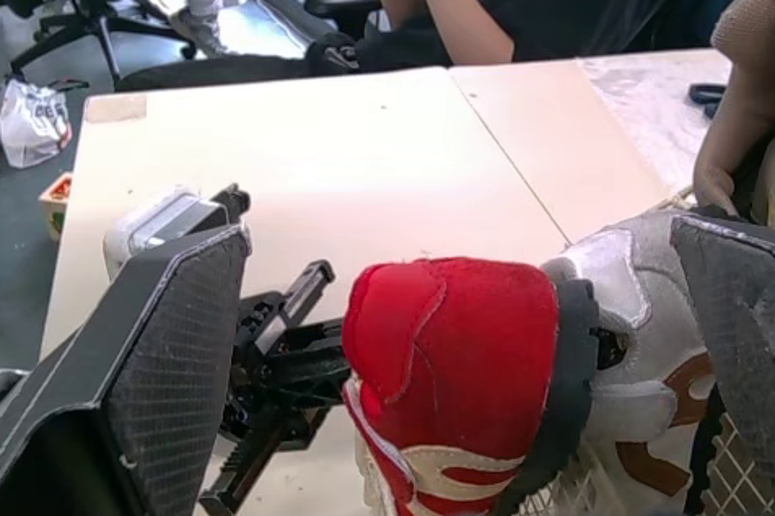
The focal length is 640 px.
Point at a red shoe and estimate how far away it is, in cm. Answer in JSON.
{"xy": [472, 355], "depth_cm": 15.8}
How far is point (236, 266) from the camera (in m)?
0.103
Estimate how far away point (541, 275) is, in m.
0.170
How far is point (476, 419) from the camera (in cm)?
15.9
